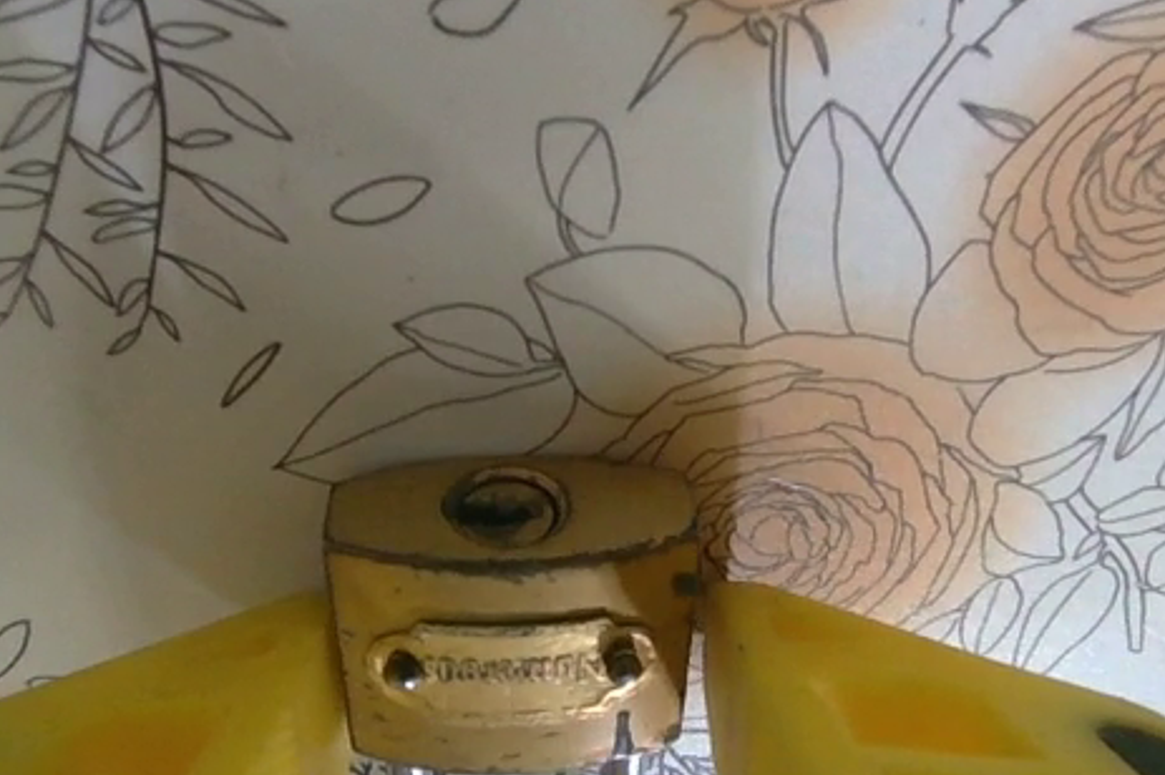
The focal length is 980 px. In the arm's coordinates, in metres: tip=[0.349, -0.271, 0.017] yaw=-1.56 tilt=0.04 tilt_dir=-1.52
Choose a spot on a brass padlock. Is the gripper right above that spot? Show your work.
Brass padlock: pixel (514, 595)
Going straight down, the gripper lands at: (523, 634)
Gap right in the image ≈ -0.001 m
Gap up in the image ≈ 0.015 m
Image right, in the arm's axes = (cos(yaw), sin(yaw)) = (cos(-1.56), sin(-1.56)) = (0.011, -1.000)
Image up, in the arm's axes = (-sin(yaw), cos(yaw)) = (1.000, 0.011)
Move = gap right × image right + gap up × image up = -0.001 × (0.011, -1.000) + 0.015 × (1.000, 0.011) = (0.015, 0.001) m
New position = tip + move = (0.349, -0.271) + (0.015, 0.001) = (0.364, -0.270) m
Length of the move = √(0.015² + 0.001²) = 0.015 m
Lined up (within 0.02 m)? 0.015 < 0.02, so yes
